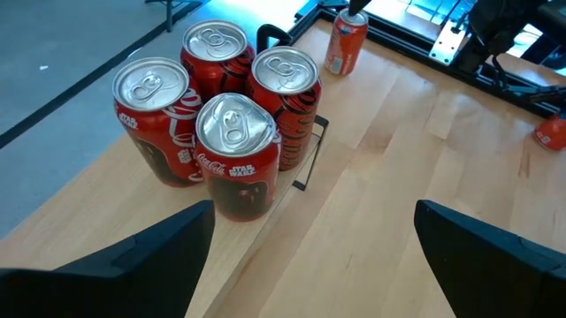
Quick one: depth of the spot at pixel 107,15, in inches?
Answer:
roughly 76.4 in
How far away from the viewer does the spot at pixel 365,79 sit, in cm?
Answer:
roughly 62.2 cm
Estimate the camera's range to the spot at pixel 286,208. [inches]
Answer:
roughly 18.0 in
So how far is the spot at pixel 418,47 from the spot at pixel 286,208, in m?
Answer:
roughly 0.519 m
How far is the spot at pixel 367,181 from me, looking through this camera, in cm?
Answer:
roughly 49.4 cm
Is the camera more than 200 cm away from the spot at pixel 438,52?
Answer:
no
